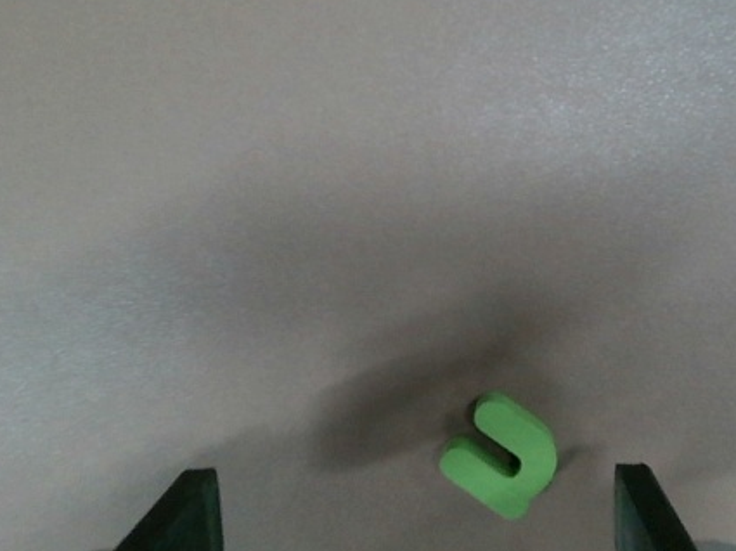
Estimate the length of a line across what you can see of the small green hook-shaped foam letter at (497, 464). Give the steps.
Physical size ≈ 2.6 cm
Edges: (474, 498), (533, 414)
Size in pixels = √((533 − 474)² + (498 − 414)²) = 103 px
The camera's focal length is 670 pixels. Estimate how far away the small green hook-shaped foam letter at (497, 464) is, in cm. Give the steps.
Depth = focal length × physical size / size in pixels = 670 × 2.6 / 103 = 16.9 cm
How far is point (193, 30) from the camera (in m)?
0.163
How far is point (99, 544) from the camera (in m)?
0.179
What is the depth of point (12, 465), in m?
0.179
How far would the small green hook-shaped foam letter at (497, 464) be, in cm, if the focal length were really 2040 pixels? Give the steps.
Depth = focal length × physical size / size in pixels = 2040 × 2.6 / 103 = 51.5 cm
